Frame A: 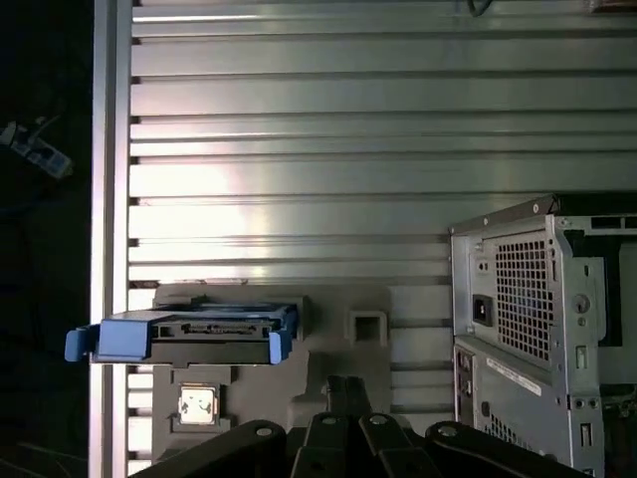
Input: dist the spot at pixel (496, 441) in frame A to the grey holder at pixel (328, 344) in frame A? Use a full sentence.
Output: From the spot at pixel (496, 441) in frame A to the grey holder at pixel (328, 344) in frame A it is 26.3 centimeters.
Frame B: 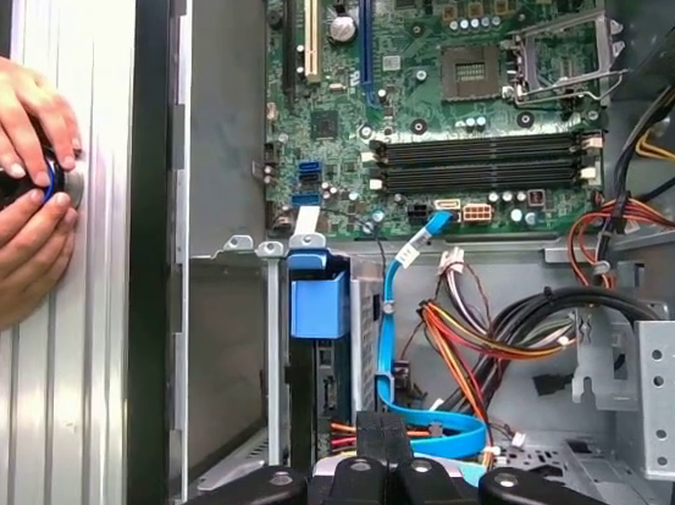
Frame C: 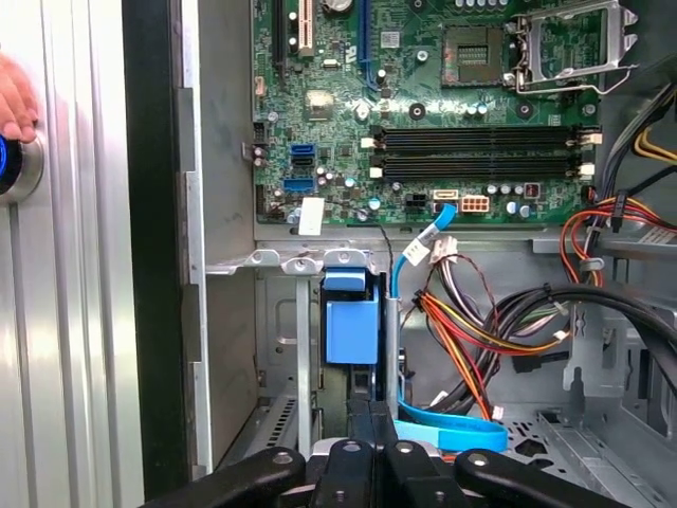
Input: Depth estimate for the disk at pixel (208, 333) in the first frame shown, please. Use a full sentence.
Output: The scene depth at the disk at pixel (208, 333) in the first frame shown is 21.3 centimeters.
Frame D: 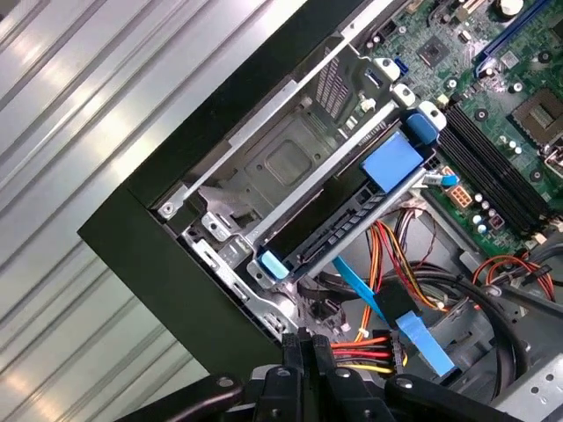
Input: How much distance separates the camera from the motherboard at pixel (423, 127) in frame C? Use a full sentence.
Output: Along the camera's viewing axis, the motherboard at pixel (423, 127) in frame C is 30.1 centimeters out.
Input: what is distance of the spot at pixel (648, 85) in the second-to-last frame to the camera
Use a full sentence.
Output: The camera sees the spot at pixel (648, 85) in the second-to-last frame at a depth of 27.9 centimeters.
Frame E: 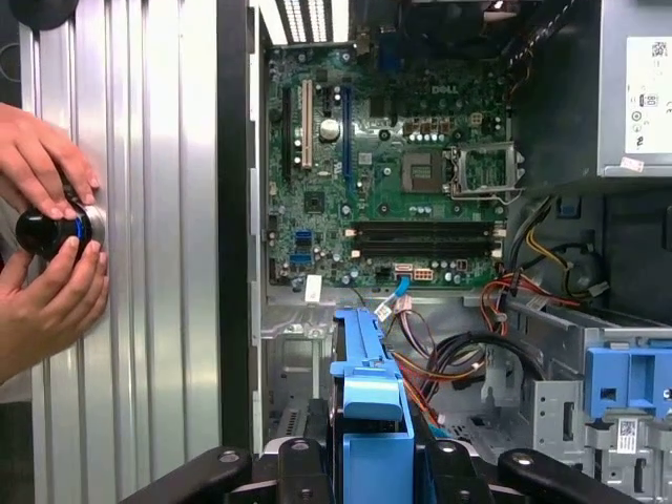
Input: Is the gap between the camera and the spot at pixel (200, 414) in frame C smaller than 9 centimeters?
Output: No.
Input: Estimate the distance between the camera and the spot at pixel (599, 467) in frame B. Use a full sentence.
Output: In camera coordinates, the spot at pixel (599, 467) in frame B has a depth of 30.1 centimeters.
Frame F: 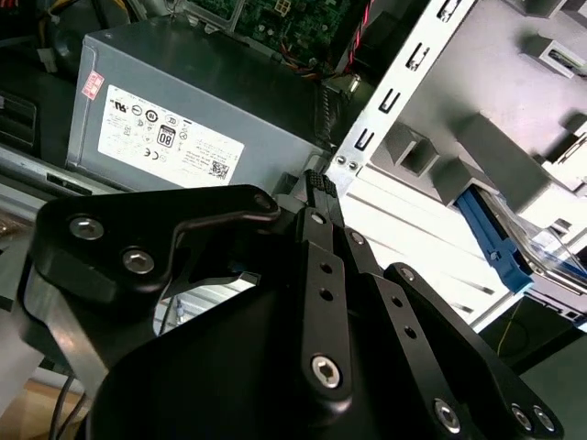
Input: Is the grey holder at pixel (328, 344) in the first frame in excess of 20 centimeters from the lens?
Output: Yes.
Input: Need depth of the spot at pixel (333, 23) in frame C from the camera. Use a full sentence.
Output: The camera's distance to the spot at pixel (333, 23) in frame C comes out to 30.0 centimeters.
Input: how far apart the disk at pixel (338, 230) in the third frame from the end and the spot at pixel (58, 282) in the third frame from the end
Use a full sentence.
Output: The straight-line distance between the disk at pixel (338, 230) in the third frame from the end and the spot at pixel (58, 282) in the third frame from the end is 31.6 centimeters.
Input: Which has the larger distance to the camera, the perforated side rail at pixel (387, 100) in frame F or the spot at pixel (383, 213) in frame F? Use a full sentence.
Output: Checking the perforated side rail at pixel (387, 100) in frame F against the spot at pixel (383, 213) in frame F, the farther from the camera turns out to be the spot at pixel (383, 213) in frame F.
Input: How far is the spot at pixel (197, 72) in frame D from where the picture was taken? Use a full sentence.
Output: The z-distance from the camera to the spot at pixel (197, 72) in frame D is 34.1 centimeters.
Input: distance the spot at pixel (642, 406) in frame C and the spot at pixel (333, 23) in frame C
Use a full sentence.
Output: The distance from the spot at pixel (642, 406) in frame C to the spot at pixel (333, 23) in frame C is 36.2 centimeters.
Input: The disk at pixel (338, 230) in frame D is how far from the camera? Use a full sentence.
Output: The picture puts the disk at pixel (338, 230) in frame D at a depth of 19.6 centimeters.
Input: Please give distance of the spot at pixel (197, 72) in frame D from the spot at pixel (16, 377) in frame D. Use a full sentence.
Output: The spot at pixel (197, 72) in frame D and the spot at pixel (16, 377) in frame D sit about 37.0 centimeters from each other.
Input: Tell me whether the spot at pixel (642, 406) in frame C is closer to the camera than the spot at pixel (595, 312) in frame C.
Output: No.
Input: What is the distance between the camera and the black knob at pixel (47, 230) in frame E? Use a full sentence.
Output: As far as I can tell, the black knob at pixel (47, 230) in frame E is 40.3 centimeters from the camera.
